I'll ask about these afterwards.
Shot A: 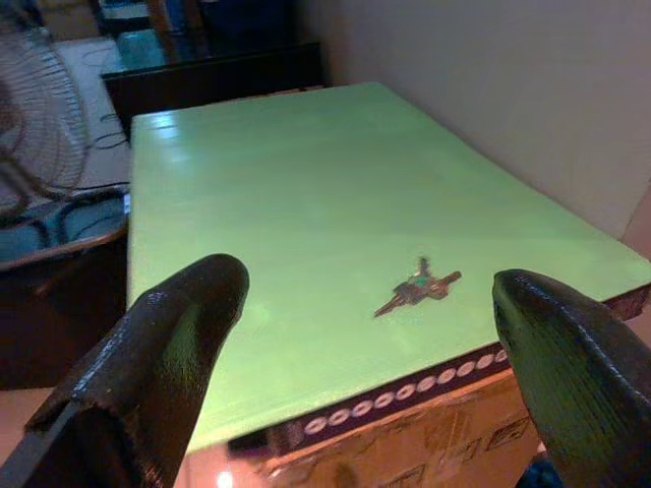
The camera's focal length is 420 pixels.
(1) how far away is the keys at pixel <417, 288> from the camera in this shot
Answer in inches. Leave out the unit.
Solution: 14.4
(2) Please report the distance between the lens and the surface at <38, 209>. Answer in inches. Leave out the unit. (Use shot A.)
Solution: 34.7
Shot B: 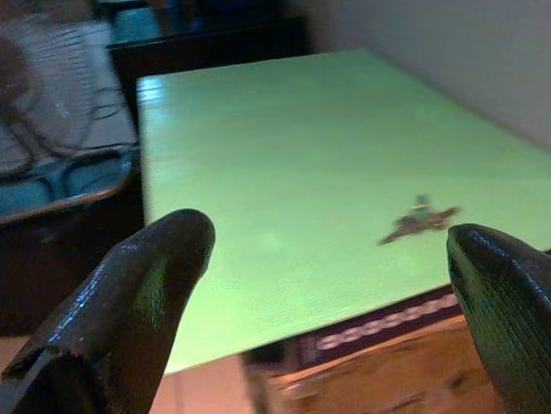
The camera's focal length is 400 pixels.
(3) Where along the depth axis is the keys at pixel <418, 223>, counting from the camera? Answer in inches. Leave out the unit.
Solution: 14.4
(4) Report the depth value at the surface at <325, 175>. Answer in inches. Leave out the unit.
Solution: 17.3
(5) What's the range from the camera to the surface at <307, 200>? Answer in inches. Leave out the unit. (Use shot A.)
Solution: 18.9
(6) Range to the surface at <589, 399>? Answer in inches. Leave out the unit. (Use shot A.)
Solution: 2.5
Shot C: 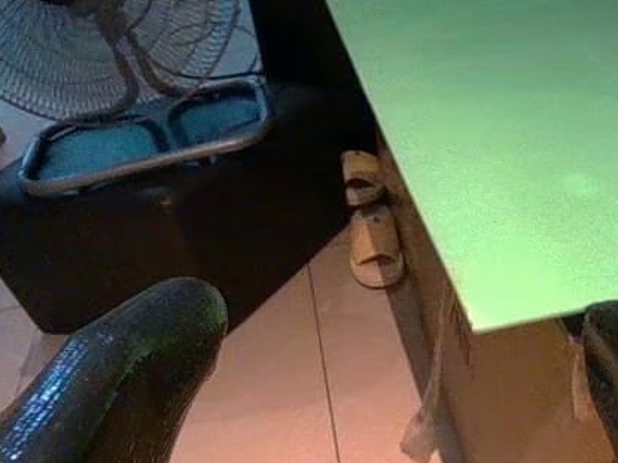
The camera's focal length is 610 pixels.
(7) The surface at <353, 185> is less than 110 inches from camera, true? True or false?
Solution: true
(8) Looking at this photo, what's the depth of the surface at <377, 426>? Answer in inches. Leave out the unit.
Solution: 34.2
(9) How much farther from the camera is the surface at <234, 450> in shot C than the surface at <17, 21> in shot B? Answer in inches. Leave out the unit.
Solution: 7.2
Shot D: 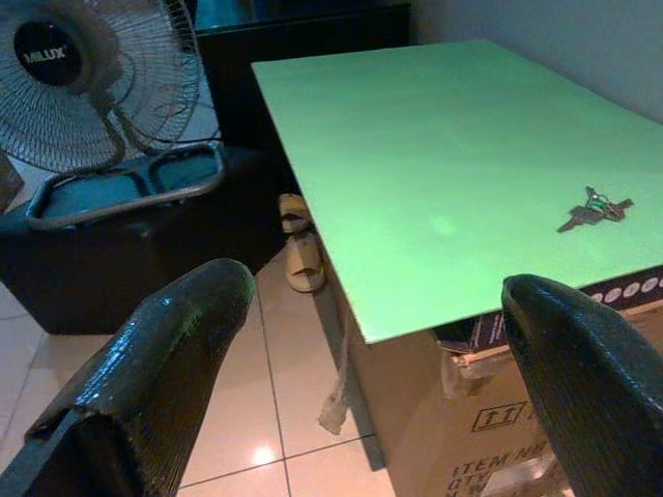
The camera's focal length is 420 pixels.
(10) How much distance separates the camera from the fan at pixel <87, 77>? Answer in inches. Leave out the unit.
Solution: 26.7
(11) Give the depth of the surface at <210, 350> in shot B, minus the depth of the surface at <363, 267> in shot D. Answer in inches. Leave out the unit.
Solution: -2.3
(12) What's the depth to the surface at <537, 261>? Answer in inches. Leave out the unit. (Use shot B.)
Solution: 2.8
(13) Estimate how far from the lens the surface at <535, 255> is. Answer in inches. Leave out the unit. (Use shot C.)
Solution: 13.4
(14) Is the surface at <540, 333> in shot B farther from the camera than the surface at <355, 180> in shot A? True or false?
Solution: false
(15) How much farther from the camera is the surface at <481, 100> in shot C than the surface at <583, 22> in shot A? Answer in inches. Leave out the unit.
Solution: 3.5
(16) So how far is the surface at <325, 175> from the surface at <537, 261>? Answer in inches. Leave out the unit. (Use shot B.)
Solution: 14.6
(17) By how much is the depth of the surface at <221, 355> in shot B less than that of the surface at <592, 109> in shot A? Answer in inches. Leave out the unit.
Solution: 4.7
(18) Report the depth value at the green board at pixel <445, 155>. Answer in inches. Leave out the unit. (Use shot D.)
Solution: 18.5
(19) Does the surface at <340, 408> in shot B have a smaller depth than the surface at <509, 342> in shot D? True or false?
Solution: false
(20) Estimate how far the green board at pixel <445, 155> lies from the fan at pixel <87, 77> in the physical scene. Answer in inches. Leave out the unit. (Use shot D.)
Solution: 23.2
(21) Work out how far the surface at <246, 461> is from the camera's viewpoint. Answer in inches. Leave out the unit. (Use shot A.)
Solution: 11.8
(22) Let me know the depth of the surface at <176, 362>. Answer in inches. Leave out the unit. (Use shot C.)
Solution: 3.3
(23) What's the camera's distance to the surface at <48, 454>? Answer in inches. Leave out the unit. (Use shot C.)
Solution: 2.4
